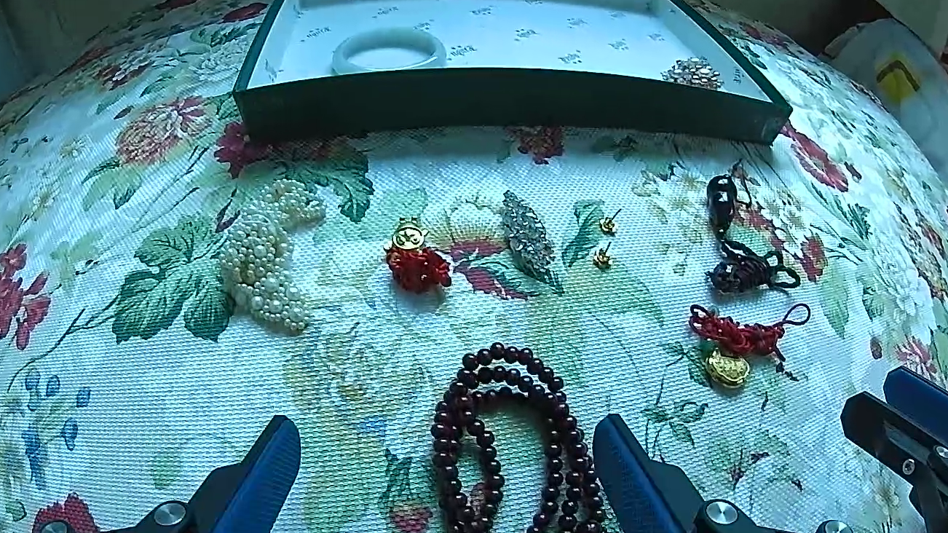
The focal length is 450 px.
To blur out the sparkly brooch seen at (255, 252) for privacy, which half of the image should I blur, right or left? left
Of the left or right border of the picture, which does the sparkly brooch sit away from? right
